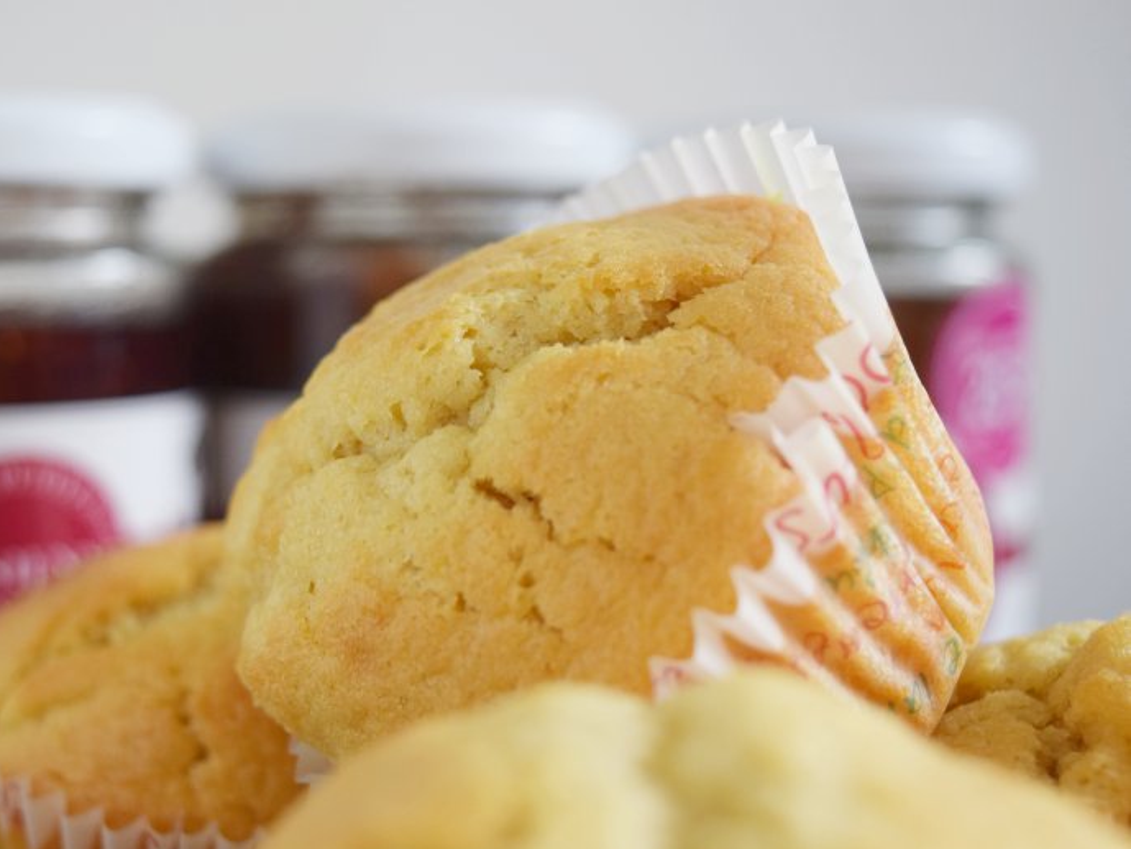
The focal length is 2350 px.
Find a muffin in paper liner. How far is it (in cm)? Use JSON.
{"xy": [847, 458], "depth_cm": 21.5}
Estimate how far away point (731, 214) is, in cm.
22.9
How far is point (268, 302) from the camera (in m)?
0.374
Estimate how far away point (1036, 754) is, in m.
0.215
